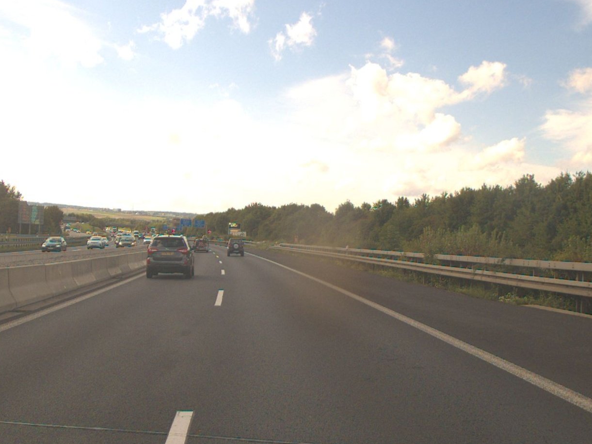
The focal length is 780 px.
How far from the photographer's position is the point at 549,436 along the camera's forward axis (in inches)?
252

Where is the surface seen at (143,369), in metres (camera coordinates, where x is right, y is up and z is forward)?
(-1.83, -1.69, 9.26)

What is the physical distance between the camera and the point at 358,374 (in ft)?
30.1

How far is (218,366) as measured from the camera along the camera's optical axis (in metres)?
9.58

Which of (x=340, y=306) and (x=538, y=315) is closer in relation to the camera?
(x=538, y=315)

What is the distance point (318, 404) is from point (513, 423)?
1.76m

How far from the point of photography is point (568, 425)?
6771 millimetres

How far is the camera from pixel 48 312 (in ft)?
53.0

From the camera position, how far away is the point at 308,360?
10.2 meters

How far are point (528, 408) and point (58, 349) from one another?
21.3ft

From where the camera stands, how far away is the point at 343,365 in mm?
9820

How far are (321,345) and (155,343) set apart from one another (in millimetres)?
2477

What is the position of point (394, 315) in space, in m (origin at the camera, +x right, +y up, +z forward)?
(2.07, -1.88, 16.61)

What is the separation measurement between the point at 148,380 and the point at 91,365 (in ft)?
4.38

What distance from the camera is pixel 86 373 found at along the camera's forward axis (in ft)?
29.2

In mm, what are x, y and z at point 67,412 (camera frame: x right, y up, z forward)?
(-2033, -1624, 6824)

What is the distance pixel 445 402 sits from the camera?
764 centimetres

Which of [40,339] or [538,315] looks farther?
[538,315]

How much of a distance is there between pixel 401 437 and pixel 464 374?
3.41 meters

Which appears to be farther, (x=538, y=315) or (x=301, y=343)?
(x=538, y=315)

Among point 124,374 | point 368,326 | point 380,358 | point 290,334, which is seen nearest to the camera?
point 124,374

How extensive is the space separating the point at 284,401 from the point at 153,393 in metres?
1.33

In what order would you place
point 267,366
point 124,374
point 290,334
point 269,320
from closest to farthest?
point 124,374
point 267,366
point 290,334
point 269,320
